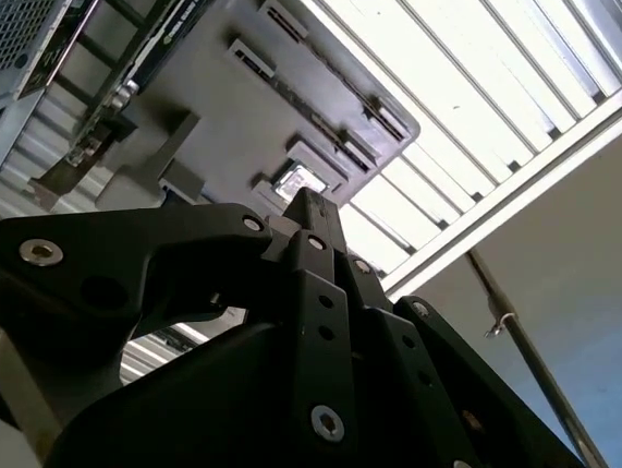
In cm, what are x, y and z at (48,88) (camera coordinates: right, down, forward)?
(-21.2, -11.7, 33.6)

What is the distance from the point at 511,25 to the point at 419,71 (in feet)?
0.234

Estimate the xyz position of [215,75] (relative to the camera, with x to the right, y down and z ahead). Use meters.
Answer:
(-0.074, -0.122, 0.326)

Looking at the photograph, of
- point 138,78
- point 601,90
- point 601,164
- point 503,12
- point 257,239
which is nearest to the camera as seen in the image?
point 257,239

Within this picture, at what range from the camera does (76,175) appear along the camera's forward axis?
27.6 centimetres

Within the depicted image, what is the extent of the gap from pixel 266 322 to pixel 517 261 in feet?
3.722

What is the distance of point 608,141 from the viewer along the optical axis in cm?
36.8

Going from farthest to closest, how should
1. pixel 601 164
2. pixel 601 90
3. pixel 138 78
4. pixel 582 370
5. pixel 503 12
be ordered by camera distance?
pixel 582 370, pixel 601 164, pixel 601 90, pixel 503 12, pixel 138 78

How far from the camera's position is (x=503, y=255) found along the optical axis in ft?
3.544

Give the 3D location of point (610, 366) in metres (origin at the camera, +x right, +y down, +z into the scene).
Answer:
(0.872, 0.384, 1.281)

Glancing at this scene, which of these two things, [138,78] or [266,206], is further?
[266,206]

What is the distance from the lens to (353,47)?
32.4cm

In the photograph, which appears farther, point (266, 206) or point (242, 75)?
point (266, 206)

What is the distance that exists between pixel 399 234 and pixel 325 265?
1.039 feet

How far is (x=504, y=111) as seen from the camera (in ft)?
1.161

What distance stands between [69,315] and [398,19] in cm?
31.9

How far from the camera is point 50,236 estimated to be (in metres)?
0.075

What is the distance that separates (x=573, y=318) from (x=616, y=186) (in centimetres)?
37.5

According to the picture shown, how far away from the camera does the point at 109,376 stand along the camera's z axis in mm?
69

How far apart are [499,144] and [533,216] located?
2.608ft

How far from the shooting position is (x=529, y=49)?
328 millimetres

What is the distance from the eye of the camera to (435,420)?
72 mm

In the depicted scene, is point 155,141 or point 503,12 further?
point 155,141
